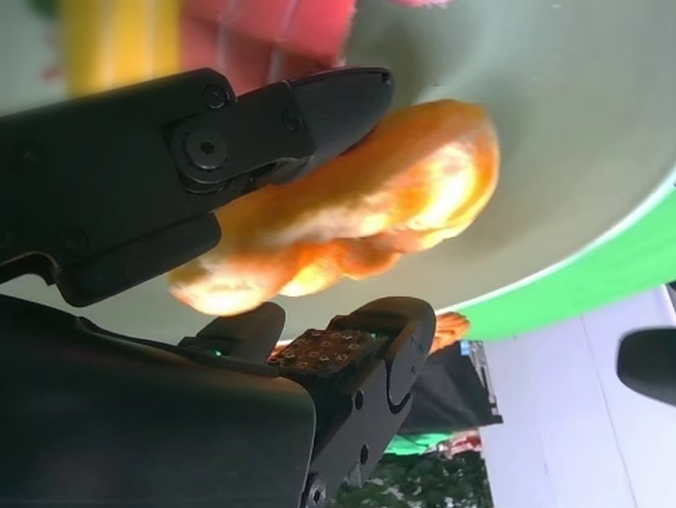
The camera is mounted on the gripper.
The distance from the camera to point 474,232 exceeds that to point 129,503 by 129 mm.
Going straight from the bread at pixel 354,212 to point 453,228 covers 32 mm.
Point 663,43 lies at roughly 111 mm from the camera.
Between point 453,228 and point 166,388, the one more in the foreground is point 166,388.
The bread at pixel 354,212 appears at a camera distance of 129 mm.
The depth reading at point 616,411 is 2099 mm.
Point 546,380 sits 2307 mm from the camera.
